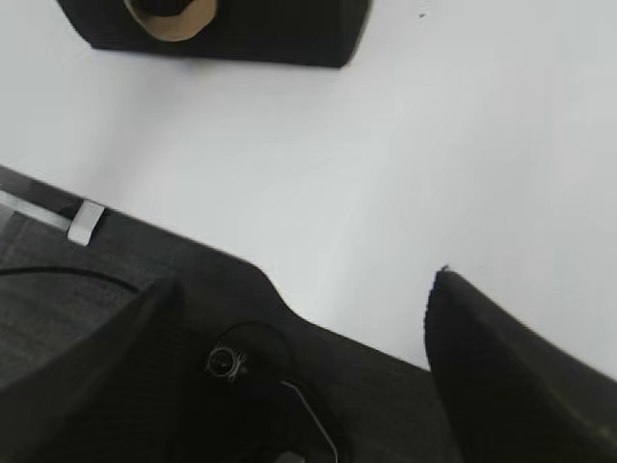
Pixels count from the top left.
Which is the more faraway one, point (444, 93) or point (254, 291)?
Point (254, 291)
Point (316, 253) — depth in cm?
34.7 centimeters
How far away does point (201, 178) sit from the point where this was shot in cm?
37.8 centimeters
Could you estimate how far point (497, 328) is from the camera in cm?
9.0 centimeters
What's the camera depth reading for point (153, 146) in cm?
39.4 centimeters
